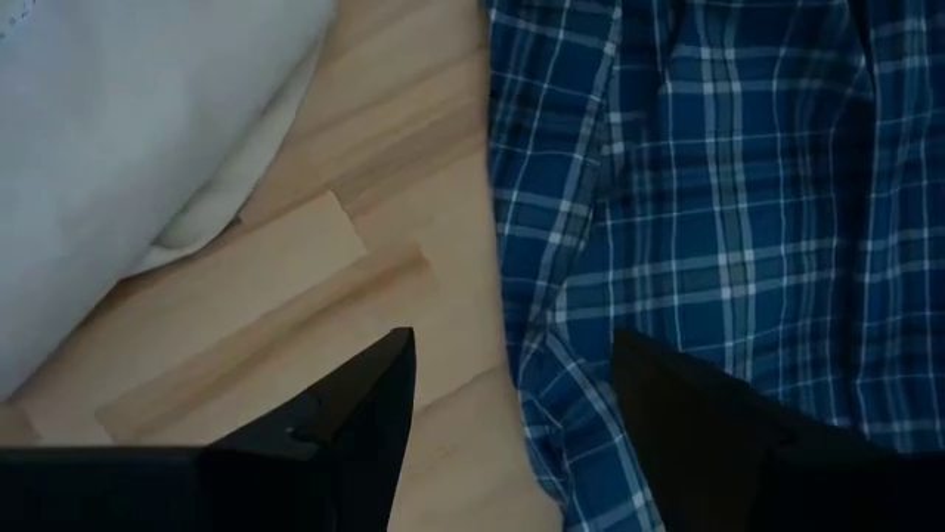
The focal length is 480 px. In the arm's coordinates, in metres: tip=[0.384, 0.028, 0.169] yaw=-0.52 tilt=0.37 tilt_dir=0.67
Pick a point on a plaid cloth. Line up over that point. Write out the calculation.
Plaid cloth: at (716, 127)
Spot straight below the gripper: (453, 300)
Gap right in the image ≈ 0.128 m
Gap up in the image ≈ 0.090 m
Image right, in the arm's axes = (cos(yaw), sin(yaw)) = (cos(-0.52), sin(-0.52)) = (0.868, -0.497)
Image up, in the arm's axes = (-sin(yaw), cos(yaw)) = (0.497, 0.868)
Move = gap right × image right + gap up × image up = 0.128 × (0.868, -0.497) + 0.090 × (0.497, 0.868) = (0.156, 0.015) m
Target = tip + move = (0.384, 0.028) + (0.156, 0.015) = (0.540, 0.043) m
Distance to move = √(0.156² + 0.015²) = 0.157 m
Lined up before the move (within 0.02 m)? 0.157 ≥ 0.02, so no
